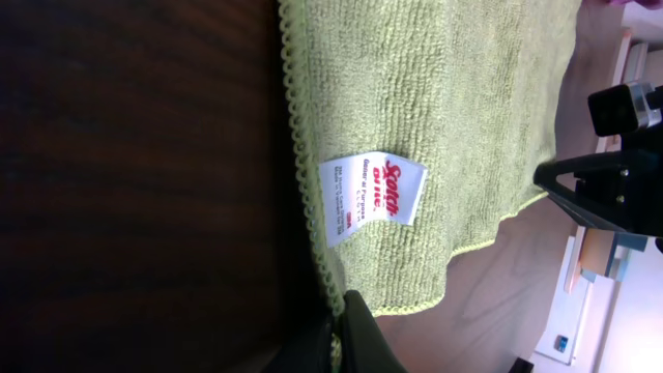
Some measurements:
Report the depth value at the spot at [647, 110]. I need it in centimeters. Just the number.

27.2

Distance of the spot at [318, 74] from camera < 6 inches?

Yes.

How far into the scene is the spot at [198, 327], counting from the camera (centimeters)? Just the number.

6.5

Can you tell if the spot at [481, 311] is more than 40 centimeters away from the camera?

No.

